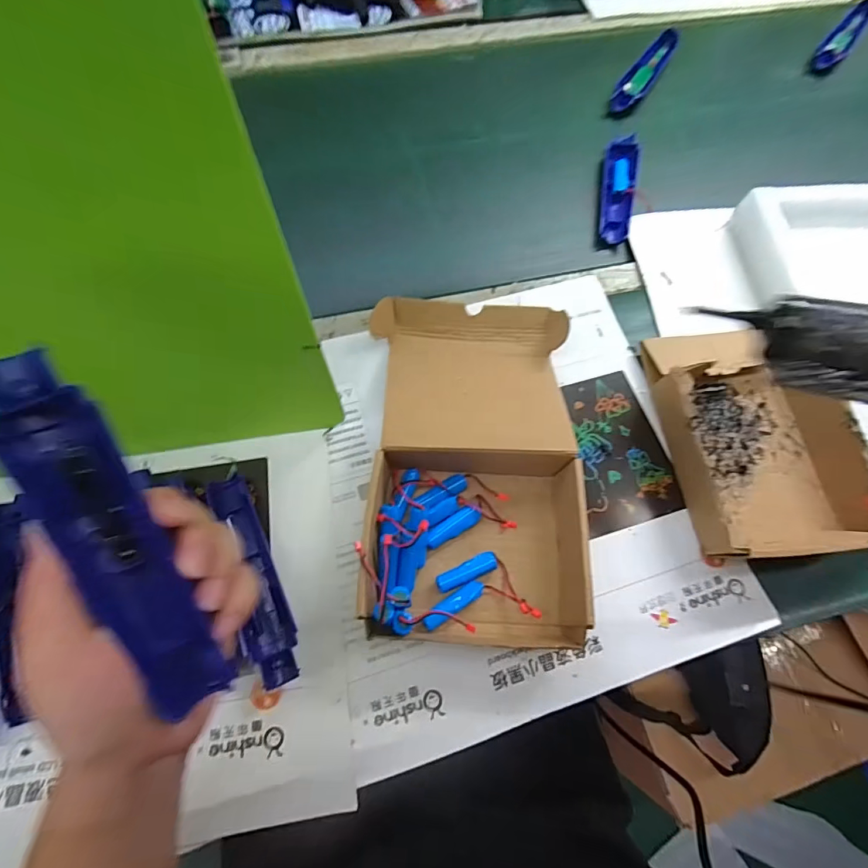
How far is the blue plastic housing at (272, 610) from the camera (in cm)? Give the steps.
Edge pixels: (231, 474), (281, 688)
Real span ≈ 17.5 cm
Span in the image = √((281 - 231)² + (688 - 474)²) = 220 px
Focal length ≈ 450 px
Depth = focal length × real span / span in the image = 450 × 17.5 / 220 = 35.8 cm
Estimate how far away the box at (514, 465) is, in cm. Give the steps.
Edge pixels: (485, 306), (483, 646)
Real span ≈ 29.2 cm
Span in the image = √((485 - 483)² + (646 - 306)²) = 340 px
Depth = focal length × real span / span in the image = 450 × 29.2 / 340 = 38.6 cm
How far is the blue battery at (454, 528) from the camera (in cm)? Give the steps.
Edge pixels: (427, 546), (479, 508)
Real span ≈ 5.4 cm
Span in the image = √((479 - 427)² + (546 - 508)²) = 64 px
Depth = focal length × real span / span in the image = 450 × 5.4 / 64 = 38.0 cm
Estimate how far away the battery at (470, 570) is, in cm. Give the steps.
Edge pixels: (437, 587), (496, 557)
Real span ≈ 5.5 cm
Span in the image = √((496 - 437)² + (587 - 557)²) = 66 px
Depth = focal length × real span / span in the image = 450 × 5.5 / 66 = 37.5 cm
